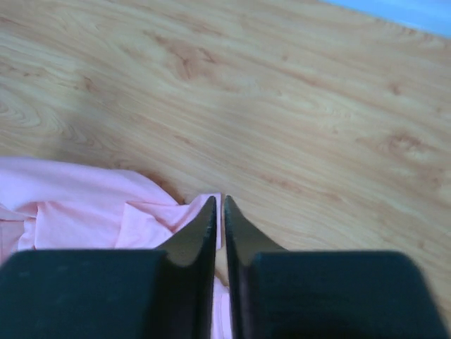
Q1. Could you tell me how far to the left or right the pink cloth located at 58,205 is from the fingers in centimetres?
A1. left by 22.4 cm

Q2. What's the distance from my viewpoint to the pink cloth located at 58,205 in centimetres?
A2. 37.2 cm

